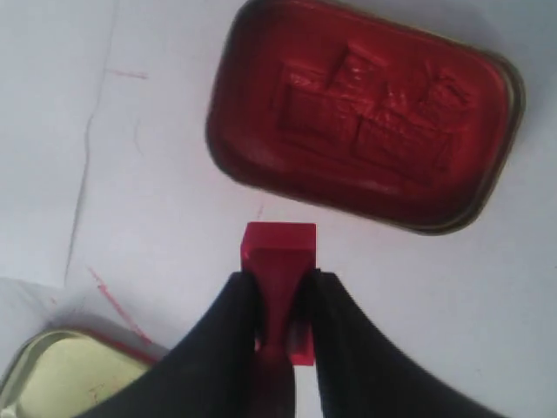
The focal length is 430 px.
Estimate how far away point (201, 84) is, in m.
0.20
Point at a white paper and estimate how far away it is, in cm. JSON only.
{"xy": [55, 43], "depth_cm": 19.5}
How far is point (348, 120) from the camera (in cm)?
20.1
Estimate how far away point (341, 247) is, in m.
0.22
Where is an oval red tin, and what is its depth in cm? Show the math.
Location: (351, 111)
Opposite edges: (218, 73), (505, 157)
Size in pixels = √((505 − 218)² + (157 − 73)²) = 299 px
Actual size ≈ 13.6 cm
Depth = focal length × actual size ÷ size in pixels = 430 × 13.6 ÷ 299 = 19.6 cm
